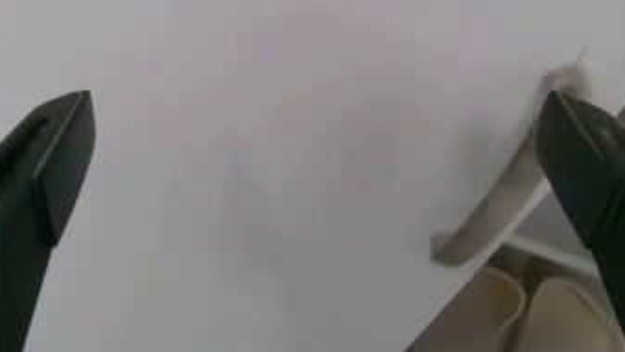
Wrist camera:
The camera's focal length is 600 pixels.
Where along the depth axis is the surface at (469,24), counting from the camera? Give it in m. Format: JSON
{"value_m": 0.255}
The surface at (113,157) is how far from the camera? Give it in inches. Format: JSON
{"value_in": 14.4}
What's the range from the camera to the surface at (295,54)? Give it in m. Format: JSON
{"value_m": 0.286}
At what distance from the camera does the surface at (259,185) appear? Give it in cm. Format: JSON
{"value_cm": 35.4}
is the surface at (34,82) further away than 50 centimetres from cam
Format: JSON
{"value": false}
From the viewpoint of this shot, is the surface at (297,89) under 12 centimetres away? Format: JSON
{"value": false}
